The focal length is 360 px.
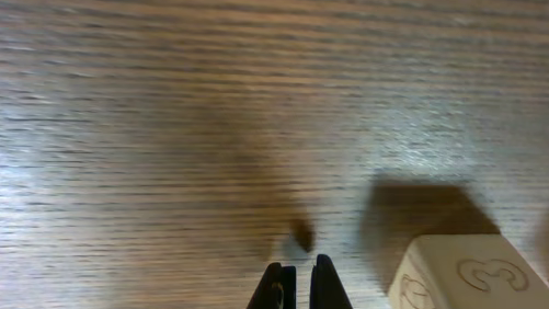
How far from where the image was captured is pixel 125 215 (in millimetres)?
87

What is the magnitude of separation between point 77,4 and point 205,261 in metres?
0.07

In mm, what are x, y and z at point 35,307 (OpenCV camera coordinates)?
(-67, 43, 102)

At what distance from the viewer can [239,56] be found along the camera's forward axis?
6.8cm

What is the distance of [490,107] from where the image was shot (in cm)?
7.9

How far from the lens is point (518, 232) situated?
0.340ft

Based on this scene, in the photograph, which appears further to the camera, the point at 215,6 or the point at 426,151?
the point at 426,151

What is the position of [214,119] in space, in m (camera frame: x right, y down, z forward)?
(-0.013, -0.007, 0.075)

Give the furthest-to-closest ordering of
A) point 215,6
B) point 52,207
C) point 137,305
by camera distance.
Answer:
point 137,305
point 52,207
point 215,6

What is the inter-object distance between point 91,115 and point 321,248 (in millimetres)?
66

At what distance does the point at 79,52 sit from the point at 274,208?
5.4 centimetres

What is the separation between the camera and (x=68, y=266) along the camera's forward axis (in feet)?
0.31

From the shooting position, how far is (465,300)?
82 mm

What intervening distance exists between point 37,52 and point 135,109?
19mm

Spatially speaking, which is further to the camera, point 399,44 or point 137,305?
point 137,305

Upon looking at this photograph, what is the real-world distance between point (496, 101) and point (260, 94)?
54 mm

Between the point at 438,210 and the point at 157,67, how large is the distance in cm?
7.9

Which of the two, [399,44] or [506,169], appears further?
[506,169]

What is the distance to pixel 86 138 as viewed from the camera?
0.245ft

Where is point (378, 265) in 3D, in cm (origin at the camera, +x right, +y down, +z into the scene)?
(3.2, 3.4, 10.6)

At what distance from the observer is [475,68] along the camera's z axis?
0.07 m

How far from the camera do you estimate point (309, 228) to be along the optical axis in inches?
3.73

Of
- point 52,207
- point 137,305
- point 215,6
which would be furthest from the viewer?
point 137,305
